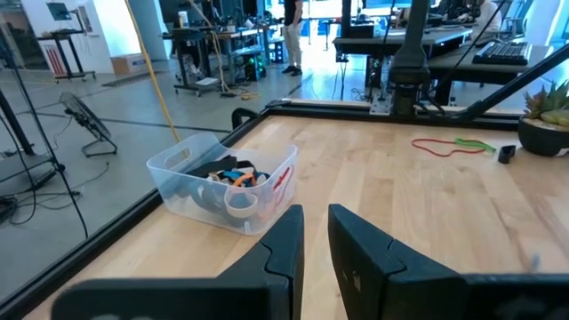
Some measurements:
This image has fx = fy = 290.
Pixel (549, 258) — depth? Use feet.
About 1.1 feet.

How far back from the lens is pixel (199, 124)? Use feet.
Somewhere near 10.6 feet.

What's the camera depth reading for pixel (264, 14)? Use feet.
Roughly 15.5 feet.

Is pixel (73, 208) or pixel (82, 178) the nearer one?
That's pixel (73, 208).

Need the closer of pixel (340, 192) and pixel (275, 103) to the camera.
pixel (340, 192)

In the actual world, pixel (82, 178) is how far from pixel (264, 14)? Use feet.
Best guess: 12.3 feet.

